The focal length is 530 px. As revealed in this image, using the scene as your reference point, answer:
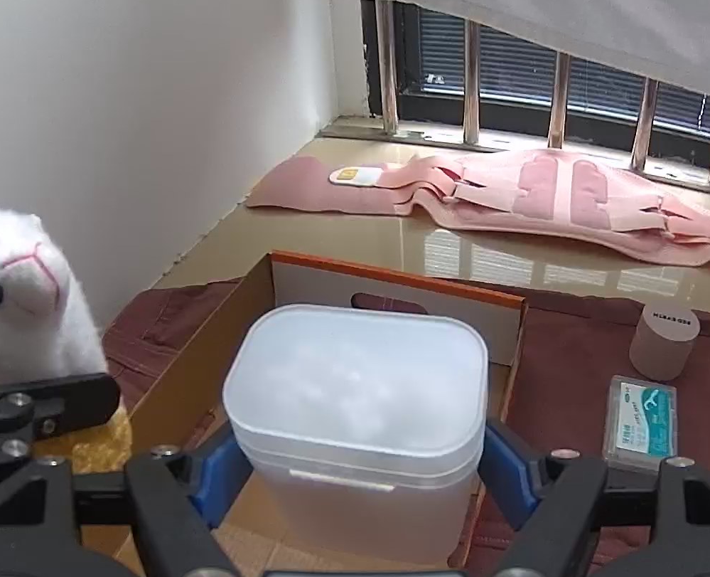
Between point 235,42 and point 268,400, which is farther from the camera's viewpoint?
point 235,42

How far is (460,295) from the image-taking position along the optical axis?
16.07 inches

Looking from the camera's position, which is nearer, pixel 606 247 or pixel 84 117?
pixel 84 117

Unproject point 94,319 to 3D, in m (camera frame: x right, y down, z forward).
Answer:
(-0.266, 0.030, 0.496)

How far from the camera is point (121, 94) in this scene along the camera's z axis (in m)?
0.468

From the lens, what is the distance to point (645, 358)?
403 millimetres

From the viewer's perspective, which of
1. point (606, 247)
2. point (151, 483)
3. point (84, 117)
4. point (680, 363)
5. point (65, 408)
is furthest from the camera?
point (606, 247)

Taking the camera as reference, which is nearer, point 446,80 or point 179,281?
point 179,281

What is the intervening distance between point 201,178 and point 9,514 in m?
0.595

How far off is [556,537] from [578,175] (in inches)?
27.64

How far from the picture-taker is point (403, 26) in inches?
31.92

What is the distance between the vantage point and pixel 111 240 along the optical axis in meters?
0.500

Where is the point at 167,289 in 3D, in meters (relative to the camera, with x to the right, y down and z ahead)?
(-0.196, 0.001, 0.531)

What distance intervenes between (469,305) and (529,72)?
1.801ft

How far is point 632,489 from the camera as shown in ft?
0.273

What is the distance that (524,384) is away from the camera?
1.346ft

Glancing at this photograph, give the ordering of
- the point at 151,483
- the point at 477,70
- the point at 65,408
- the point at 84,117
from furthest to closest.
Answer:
the point at 477,70
the point at 84,117
the point at 65,408
the point at 151,483

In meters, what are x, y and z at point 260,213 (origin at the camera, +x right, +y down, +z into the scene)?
(-0.123, -0.098, 0.680)

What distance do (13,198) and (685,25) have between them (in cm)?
75.0

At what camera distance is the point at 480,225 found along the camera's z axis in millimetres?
601

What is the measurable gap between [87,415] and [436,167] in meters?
0.603

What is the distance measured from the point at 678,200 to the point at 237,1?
65.1cm

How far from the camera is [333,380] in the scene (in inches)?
4.52
